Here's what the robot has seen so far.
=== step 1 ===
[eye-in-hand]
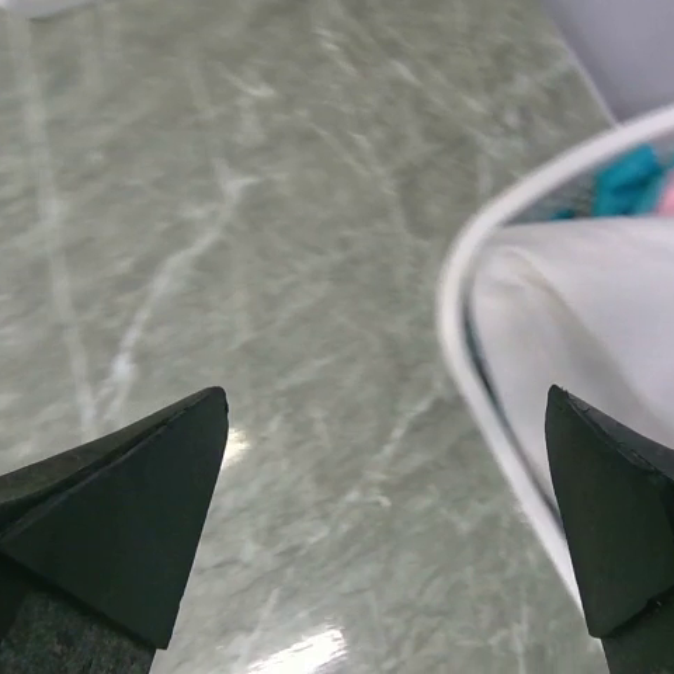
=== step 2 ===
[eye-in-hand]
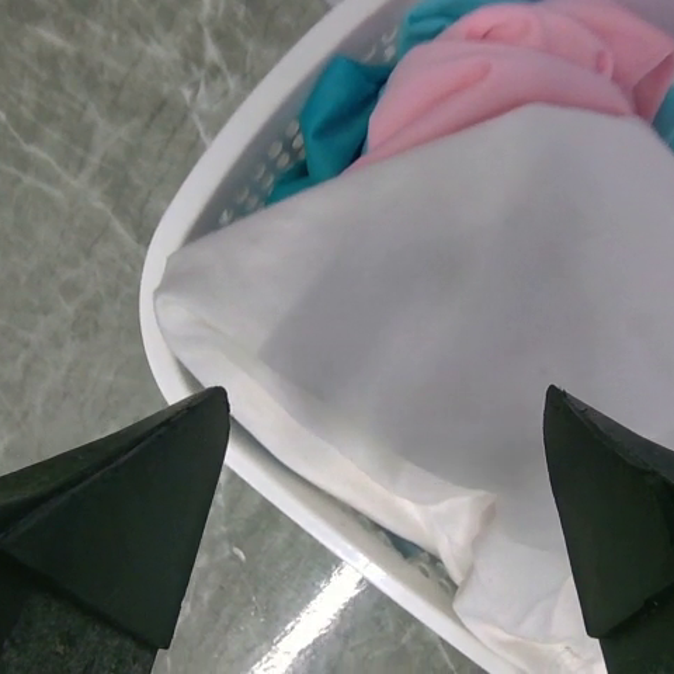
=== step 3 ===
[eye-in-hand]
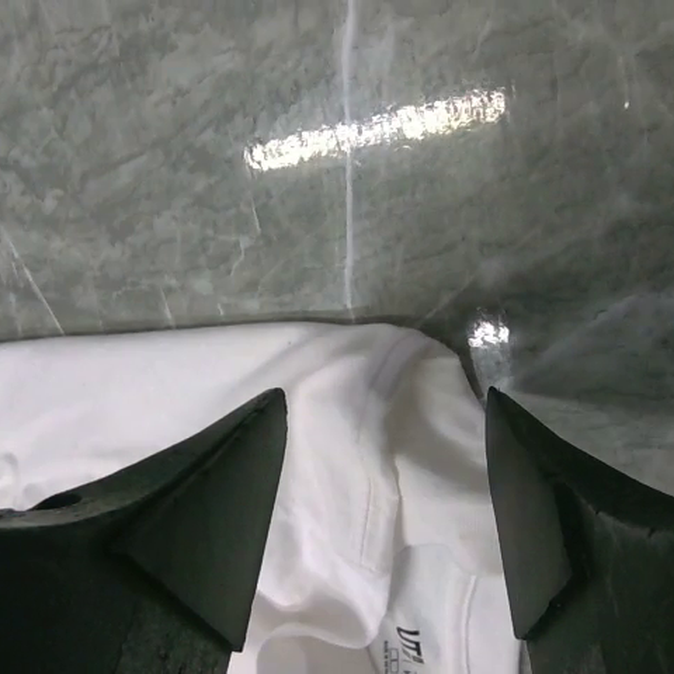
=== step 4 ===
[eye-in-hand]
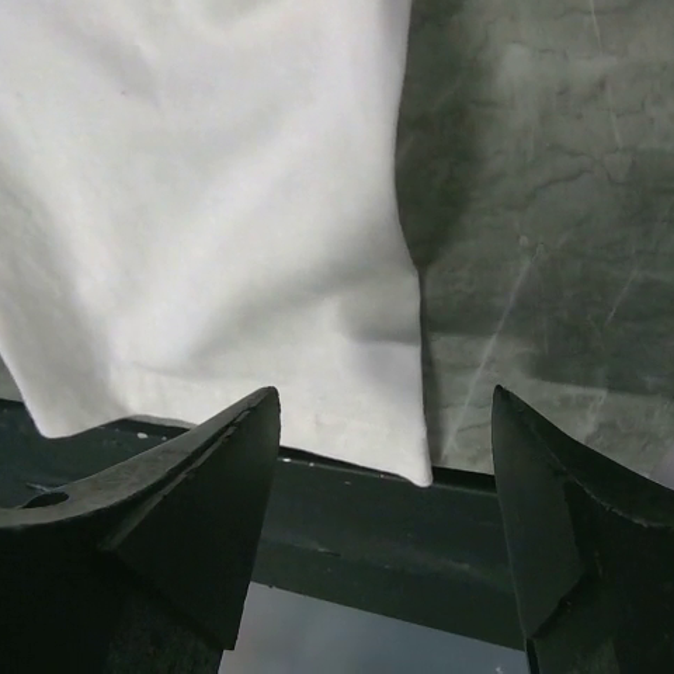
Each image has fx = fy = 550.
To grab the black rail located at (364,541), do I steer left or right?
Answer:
left
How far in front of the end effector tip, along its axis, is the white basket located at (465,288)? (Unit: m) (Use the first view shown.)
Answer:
0.115 m
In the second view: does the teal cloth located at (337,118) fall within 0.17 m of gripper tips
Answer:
yes
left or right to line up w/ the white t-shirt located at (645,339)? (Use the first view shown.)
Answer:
right
